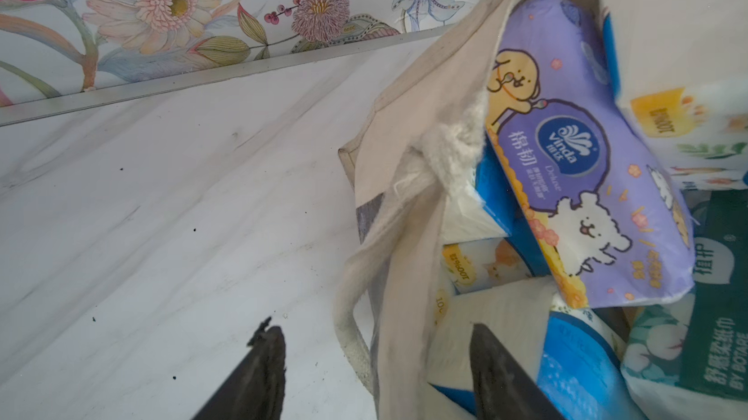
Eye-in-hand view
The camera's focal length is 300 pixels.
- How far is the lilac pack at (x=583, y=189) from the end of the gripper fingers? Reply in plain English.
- Straight-line range from the fingertips to the lilac pack at (x=583, y=189): 105 mm.
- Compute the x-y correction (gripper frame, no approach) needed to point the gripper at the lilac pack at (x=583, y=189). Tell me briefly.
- It's 89 mm right and 22 mm up.
